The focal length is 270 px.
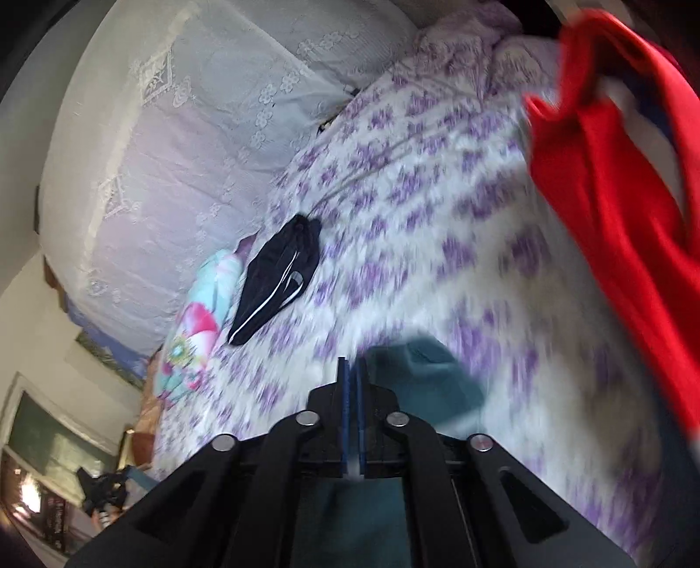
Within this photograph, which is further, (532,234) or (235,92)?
(235,92)

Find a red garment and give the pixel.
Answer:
(613,197)

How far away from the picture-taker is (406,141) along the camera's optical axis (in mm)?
405

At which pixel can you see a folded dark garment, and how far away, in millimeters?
(276, 280), 434 millimeters

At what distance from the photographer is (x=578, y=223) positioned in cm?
8.9

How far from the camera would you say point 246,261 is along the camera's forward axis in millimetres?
819

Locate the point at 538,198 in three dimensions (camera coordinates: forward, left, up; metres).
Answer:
(0.173, -0.155, 0.083)

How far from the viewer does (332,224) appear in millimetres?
475

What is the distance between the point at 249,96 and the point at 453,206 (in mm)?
538

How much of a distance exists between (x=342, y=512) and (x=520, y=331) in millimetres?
168

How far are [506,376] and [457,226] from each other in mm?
155

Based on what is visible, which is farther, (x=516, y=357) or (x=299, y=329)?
(x=299, y=329)

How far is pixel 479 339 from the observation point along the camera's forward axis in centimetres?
16.2

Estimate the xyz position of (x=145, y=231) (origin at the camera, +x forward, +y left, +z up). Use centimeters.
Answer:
(70.7, 71.2, 22.9)

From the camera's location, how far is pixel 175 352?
54.2 cm

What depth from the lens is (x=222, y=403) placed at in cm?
42.9

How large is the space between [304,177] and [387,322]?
0.45 m

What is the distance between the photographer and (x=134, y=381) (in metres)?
1.42

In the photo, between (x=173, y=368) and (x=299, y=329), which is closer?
(x=299, y=329)
